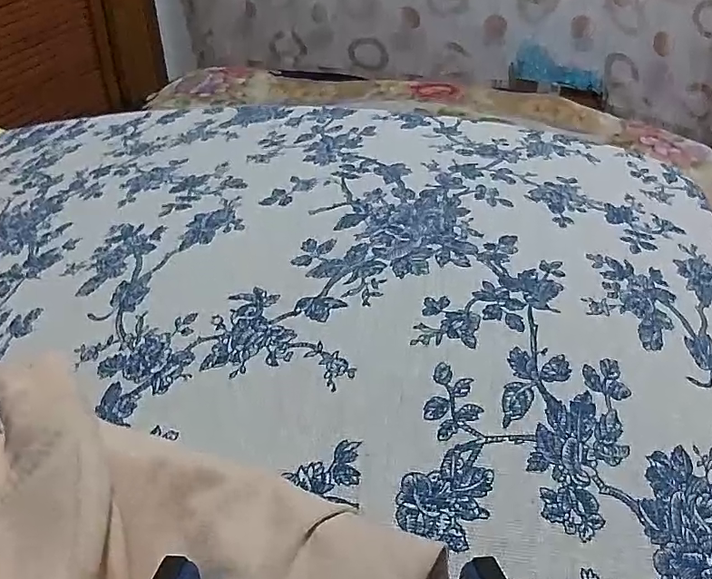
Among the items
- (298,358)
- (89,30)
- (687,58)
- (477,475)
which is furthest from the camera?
(687,58)

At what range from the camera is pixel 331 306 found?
0.22 metres

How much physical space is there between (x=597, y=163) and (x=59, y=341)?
325 millimetres

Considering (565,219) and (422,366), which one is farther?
(565,219)

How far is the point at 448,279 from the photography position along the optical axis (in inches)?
9.24

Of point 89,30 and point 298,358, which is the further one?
point 89,30

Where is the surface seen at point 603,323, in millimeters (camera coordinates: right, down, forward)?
(98, 9, 210)

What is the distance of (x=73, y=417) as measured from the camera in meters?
0.14

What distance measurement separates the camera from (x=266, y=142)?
0.37m

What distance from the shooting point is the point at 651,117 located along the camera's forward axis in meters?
2.04

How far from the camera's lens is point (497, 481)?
154 mm

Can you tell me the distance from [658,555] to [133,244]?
0.27 meters

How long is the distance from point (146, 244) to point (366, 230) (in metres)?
0.11

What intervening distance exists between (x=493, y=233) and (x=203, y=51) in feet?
7.87

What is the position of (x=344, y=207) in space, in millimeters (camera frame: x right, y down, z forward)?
(-6, -42, 290)

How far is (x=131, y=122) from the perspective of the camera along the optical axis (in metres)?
0.46

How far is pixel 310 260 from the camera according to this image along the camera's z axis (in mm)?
250

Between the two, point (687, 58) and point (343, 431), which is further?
point (687, 58)

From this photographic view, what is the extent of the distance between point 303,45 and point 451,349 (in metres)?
2.30

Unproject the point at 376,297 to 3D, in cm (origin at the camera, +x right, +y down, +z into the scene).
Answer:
(0.8, 0.3, 22.6)

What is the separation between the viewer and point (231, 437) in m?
0.17

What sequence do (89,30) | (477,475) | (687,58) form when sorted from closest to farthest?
(477,475) → (89,30) → (687,58)

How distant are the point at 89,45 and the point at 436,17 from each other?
131.4 centimetres
